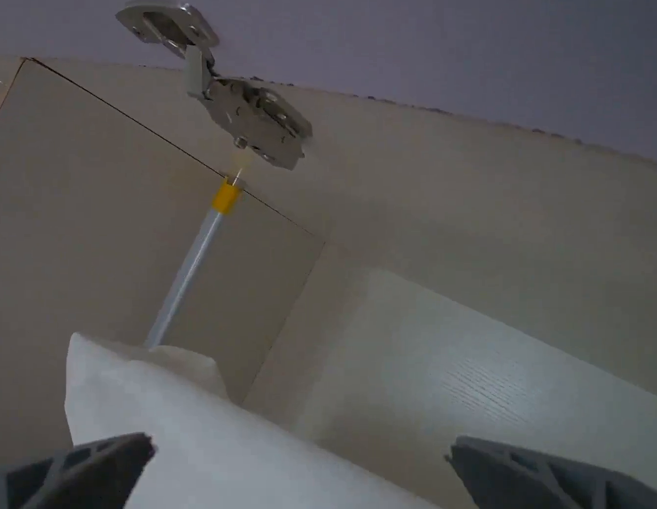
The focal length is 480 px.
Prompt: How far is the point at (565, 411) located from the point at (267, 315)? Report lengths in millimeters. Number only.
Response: 446

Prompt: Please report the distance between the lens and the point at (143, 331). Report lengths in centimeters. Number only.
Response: 61.5

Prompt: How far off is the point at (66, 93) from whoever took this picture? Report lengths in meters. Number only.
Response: 0.448

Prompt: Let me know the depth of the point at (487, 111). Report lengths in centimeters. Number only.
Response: 13.1

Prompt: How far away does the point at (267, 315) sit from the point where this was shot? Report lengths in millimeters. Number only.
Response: 759

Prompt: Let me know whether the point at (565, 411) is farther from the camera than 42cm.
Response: yes

